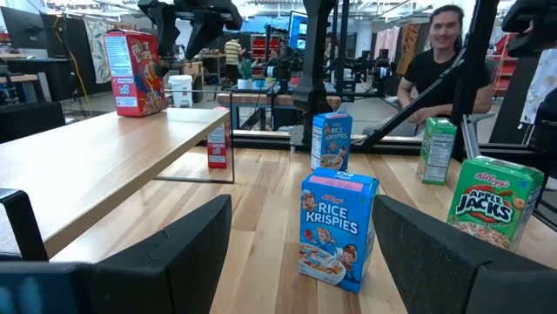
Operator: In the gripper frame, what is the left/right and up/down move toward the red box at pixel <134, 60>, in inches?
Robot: Left: 9.0 inches / up: 2.0 inches.
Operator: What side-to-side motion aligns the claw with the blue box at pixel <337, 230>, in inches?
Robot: Right: 1.9 inches.
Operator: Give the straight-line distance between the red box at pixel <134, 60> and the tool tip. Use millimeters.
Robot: About 416 millimeters.
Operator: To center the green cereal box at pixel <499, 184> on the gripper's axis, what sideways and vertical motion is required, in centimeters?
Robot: Right: 25.0 centimeters / down: 8.5 centimeters.
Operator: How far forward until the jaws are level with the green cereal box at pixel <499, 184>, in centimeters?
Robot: About 20.5 centimeters.
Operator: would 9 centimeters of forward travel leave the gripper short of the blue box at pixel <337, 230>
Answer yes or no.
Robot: Yes.
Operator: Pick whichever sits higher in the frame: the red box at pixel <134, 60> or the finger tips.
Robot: The red box at pixel <134, 60>.
